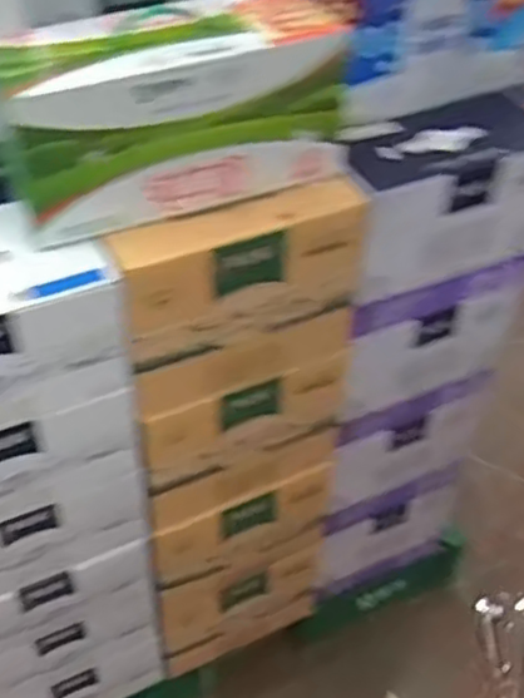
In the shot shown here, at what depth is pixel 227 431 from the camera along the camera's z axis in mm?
993

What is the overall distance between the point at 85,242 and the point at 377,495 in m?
0.664

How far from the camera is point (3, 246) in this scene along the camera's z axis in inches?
31.64

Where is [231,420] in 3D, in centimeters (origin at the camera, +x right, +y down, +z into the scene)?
(-3.6, 8.3, 98.0)

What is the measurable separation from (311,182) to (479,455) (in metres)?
1.025

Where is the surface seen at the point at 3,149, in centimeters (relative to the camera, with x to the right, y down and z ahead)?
(-24.2, -18.6, 78.9)

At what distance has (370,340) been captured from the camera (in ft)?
3.324

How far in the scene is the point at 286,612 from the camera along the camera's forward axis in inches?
54.53

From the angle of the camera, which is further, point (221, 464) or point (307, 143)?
point (221, 464)

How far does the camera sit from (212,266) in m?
0.816

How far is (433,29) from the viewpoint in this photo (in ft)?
3.093

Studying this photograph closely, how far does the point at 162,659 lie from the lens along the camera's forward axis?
1.259 metres

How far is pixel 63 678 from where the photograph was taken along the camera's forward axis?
1.180 metres

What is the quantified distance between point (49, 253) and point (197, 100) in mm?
196

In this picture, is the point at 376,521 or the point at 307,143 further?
the point at 376,521

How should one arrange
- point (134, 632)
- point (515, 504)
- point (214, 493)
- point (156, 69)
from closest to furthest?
point (156, 69), point (214, 493), point (134, 632), point (515, 504)

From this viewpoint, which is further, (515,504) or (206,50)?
(515,504)

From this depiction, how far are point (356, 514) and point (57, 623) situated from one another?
1.530ft

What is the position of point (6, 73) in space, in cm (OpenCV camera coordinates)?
(-22.9, -24.7, 75.8)

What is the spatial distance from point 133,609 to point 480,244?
0.663m

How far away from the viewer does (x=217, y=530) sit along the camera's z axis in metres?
1.107

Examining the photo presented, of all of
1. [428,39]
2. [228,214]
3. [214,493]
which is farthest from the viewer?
[214,493]

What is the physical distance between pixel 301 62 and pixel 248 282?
0.215 meters
